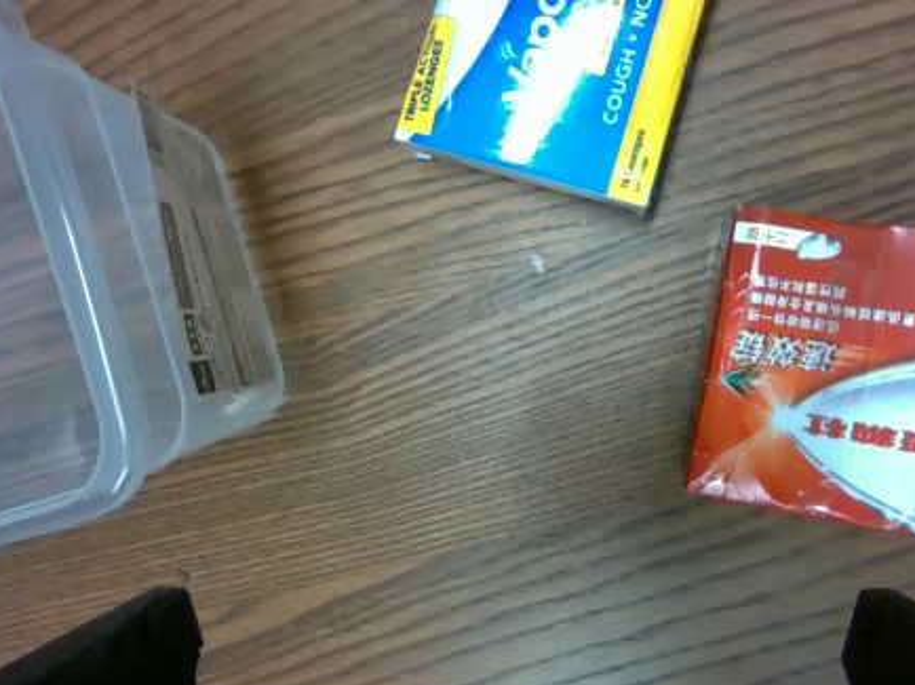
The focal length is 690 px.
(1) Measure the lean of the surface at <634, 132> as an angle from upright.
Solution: 85 degrees
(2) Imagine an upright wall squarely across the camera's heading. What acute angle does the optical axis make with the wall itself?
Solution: 15 degrees
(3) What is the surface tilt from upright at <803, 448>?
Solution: 87 degrees
